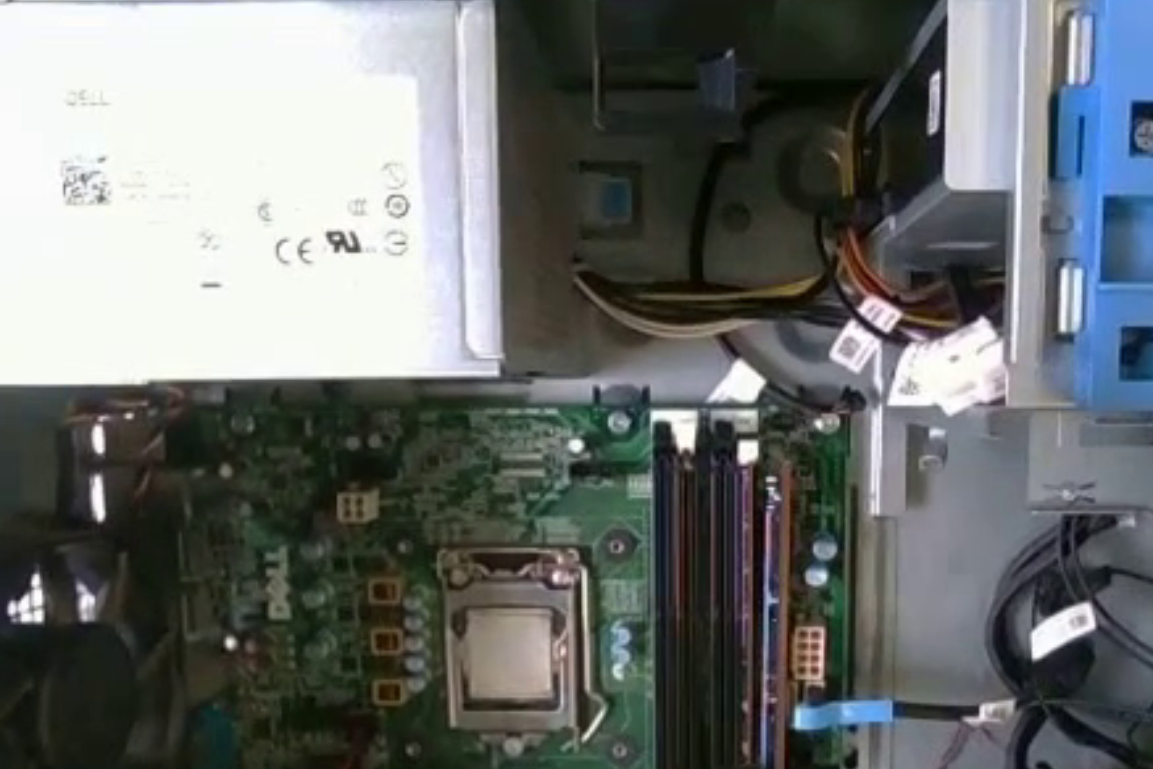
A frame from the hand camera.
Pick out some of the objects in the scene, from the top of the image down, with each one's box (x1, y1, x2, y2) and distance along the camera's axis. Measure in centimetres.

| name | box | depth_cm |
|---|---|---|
| black cable bundle | [571, 87, 1000, 413] | 35.5 |
| silver CPU processor | [437, 545, 595, 737] | 36.9 |

